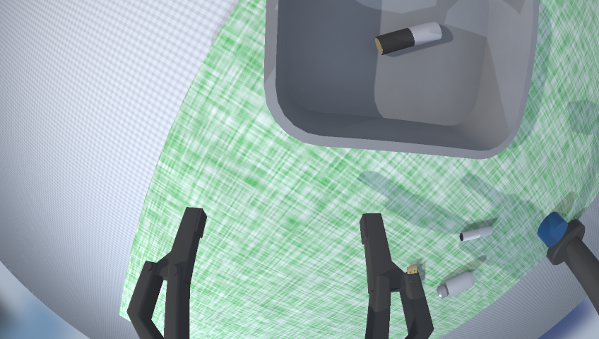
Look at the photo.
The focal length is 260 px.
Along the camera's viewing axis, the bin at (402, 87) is 7 inches out.
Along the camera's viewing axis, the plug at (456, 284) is 11 inches out.
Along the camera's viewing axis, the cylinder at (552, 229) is 9 inches out.
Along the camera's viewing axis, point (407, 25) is 6 inches out.
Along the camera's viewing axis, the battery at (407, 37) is 6 inches out.
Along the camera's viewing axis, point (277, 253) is 11 inches out.
